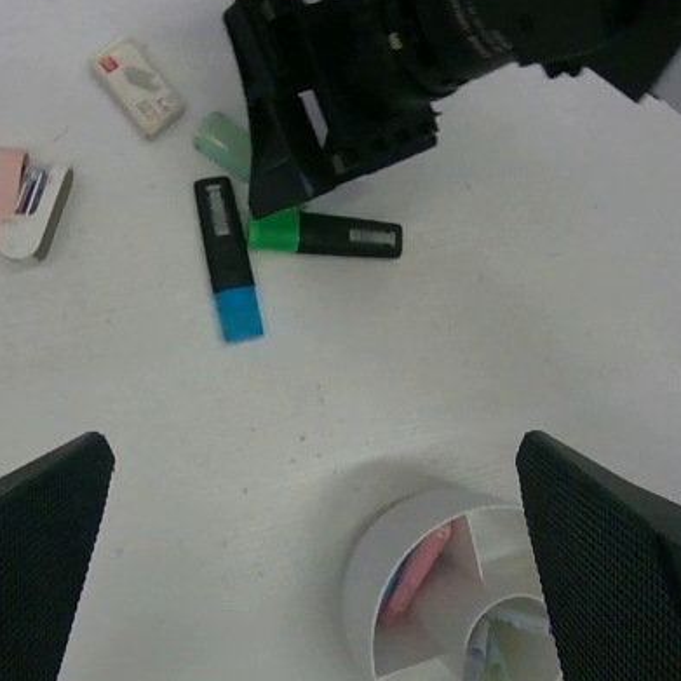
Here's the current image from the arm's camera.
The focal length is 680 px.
the small eraser near (136, 84), width about 32 mm
The small eraser near (136, 84): how long? about 59 mm
